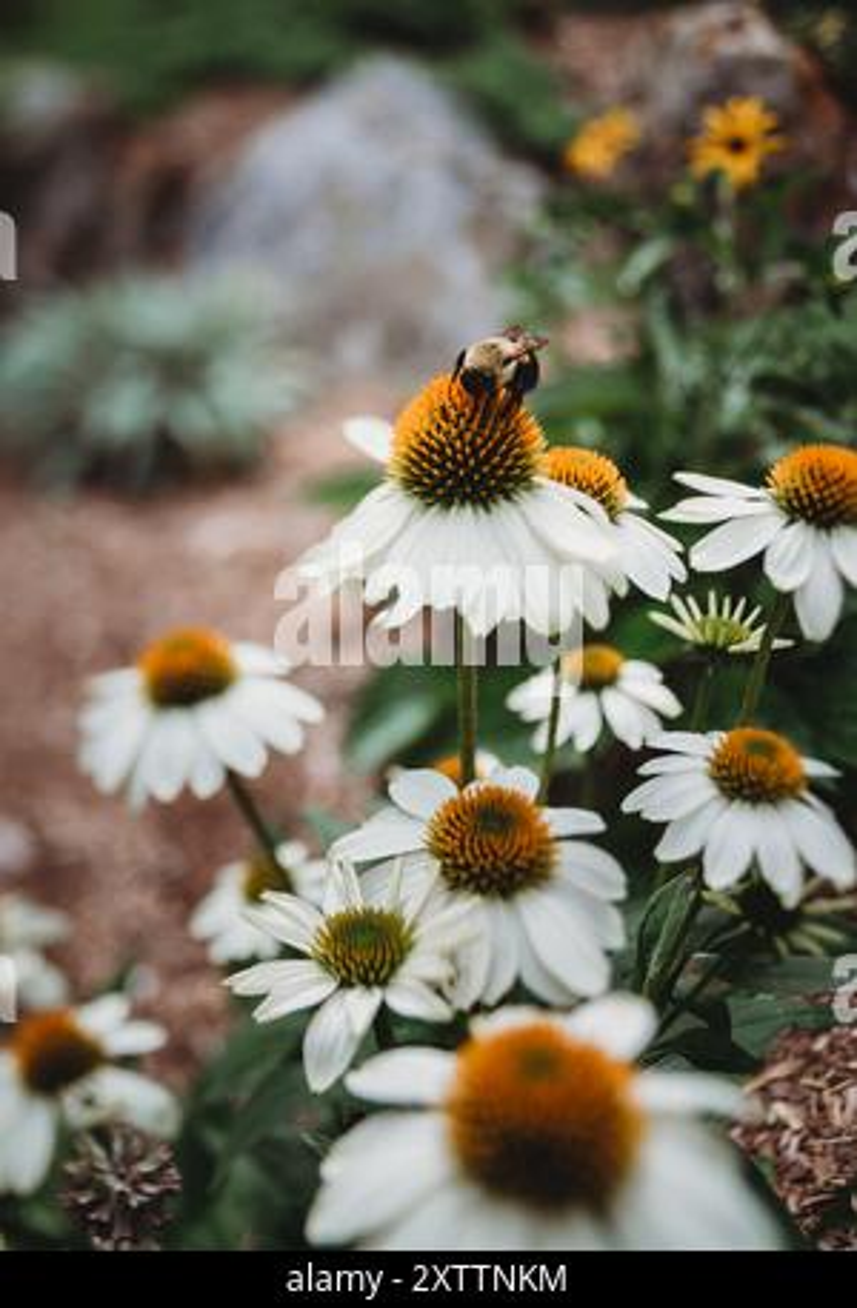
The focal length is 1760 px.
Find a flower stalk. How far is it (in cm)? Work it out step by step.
Pixel: (467, 701)
Endpoints: (458, 615), (467, 783)
Span in the image = sqrt((467 - 458)^2 + (783 - 615)^2) = 168 px
Physical span: about 4.5 cm
Depth = focal length * physical span / span in the image = 1760 * 4.5 / 168 = 47.1 cm
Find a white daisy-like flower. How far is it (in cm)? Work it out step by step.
Pixel: (541, 1143)
Endpoints: (324, 1160), (724, 1143)
Span in the image = sqrt((724 - 324)^2 + (1160 - 1143)^2) = 400 px
Physical span: about 8.0 cm
Depth = focal length * physical span / span in the image = 1760 * 8.0 / 400 = 35.2 cm
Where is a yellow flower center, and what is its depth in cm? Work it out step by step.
Pixel: (544, 1118)
Endpoints: (458, 1060), (627, 1172)
Span in the image = sqrt((627 - 458)^2 + (1172 - 1060)^2) = 203 px
Physical span: about 4.0 cm
Depth = focal length * physical span / span in the image = 1760 * 4.0 / 203 = 34.7 cm
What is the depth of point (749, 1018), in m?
0.480
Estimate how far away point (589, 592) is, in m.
0.442
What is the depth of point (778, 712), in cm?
62.9
